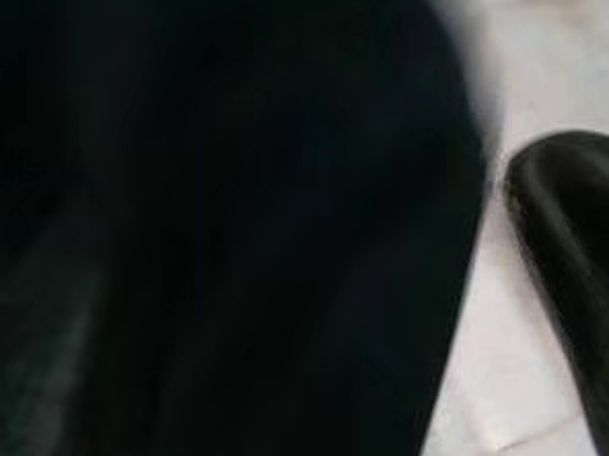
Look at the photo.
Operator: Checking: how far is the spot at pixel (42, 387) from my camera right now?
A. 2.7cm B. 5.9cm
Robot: B
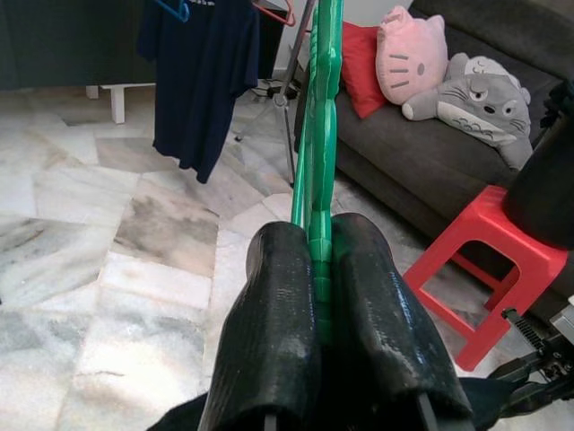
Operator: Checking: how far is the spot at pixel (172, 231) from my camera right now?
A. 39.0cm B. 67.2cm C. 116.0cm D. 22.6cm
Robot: C
